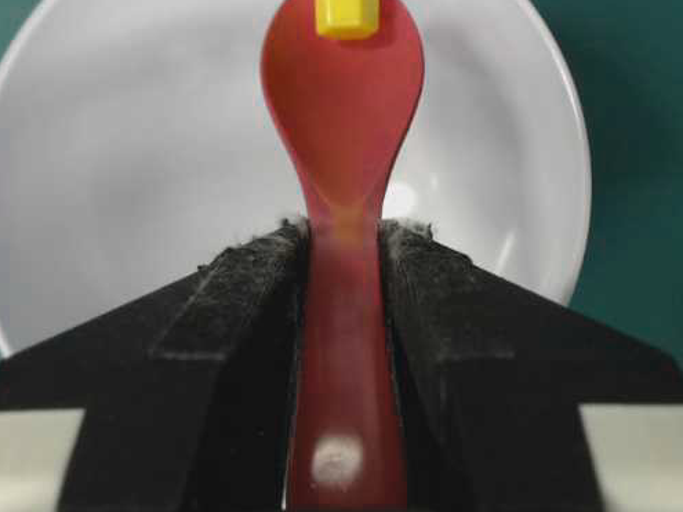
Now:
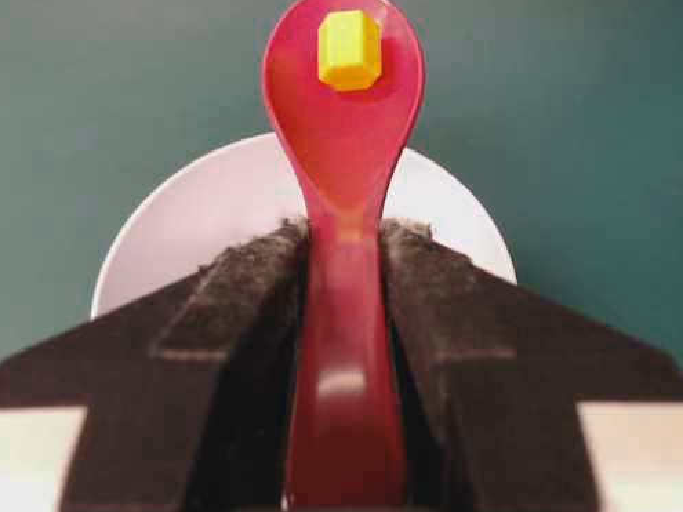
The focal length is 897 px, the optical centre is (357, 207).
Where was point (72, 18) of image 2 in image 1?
out of view
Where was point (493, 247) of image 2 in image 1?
[543, 76]
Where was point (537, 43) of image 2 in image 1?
out of view
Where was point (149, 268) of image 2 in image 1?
[49, 130]
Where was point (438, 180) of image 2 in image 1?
out of view
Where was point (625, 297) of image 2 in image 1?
out of view
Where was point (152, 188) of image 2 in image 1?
out of view
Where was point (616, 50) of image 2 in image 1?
out of view
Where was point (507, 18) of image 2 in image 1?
out of view
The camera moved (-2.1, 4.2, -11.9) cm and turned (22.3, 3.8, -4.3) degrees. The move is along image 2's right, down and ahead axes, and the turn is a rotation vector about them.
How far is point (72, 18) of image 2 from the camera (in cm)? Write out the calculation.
Same point in image 1: out of view, so can't triangulate
Depth ~ 50.5 cm
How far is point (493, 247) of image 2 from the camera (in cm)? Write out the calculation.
Same point in image 1: (543, 76)
Lens distortion: small
Without the rotation = (543, 76) rotated by (-22.3, -3.8, 4.3) degrees = (480, 442)
Shift in y = 442 - 247 = 195 px
Pixels from centre = 442 - 207 = 235 px
Depth = (focal length * move down - pixels from centre * move ahead) / shift = (897 * 4.2 - 235 * (-11.9)) / 195 = (3767.4 - (-2796.5)) / 195 = 6563.9 / 195 = 33.7 cm
